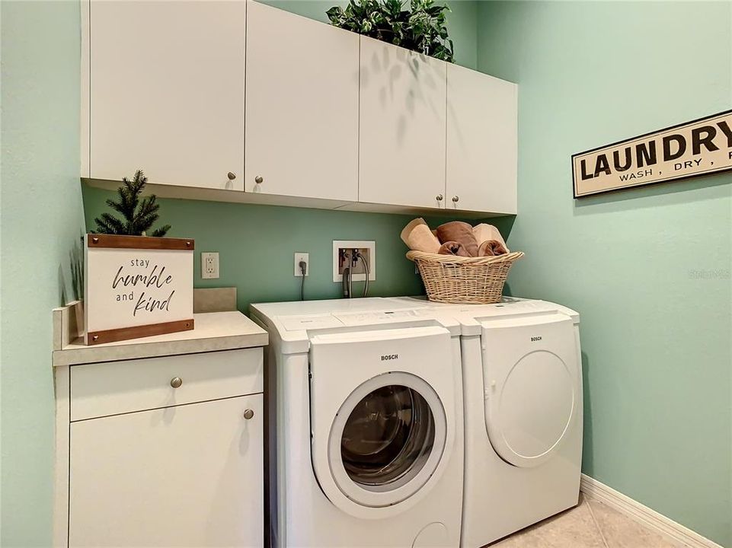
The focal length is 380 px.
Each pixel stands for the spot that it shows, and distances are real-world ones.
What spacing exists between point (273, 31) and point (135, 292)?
111cm

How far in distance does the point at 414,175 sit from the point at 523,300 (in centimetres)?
84

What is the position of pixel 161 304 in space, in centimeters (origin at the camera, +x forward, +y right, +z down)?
(116, -63, 9)

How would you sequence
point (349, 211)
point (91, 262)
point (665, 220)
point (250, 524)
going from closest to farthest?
1. point (91, 262)
2. point (250, 524)
3. point (665, 220)
4. point (349, 211)

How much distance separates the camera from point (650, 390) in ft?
5.18

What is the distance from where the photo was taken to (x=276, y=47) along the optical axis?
1.49 metres

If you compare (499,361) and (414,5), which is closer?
(499,361)

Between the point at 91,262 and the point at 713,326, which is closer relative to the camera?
the point at 91,262

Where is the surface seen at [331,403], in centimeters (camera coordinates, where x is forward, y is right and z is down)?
(114, -10, 39)

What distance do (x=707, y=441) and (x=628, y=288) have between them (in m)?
0.62

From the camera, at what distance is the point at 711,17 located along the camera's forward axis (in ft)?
4.50

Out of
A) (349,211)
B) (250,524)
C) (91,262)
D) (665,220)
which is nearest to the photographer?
(91,262)

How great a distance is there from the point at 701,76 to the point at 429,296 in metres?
1.35

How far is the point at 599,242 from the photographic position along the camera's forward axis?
5.74ft

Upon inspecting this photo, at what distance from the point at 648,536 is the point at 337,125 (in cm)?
210

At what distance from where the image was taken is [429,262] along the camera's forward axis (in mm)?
1837

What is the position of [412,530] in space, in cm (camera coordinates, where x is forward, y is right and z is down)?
(131, 16, 88)

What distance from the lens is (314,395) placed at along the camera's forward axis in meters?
1.13

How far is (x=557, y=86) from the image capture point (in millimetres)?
1923

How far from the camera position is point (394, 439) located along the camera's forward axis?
4.50 feet

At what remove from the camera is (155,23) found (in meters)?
1.30

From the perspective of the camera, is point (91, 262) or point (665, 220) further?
point (665, 220)

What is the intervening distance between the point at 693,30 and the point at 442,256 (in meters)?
1.25
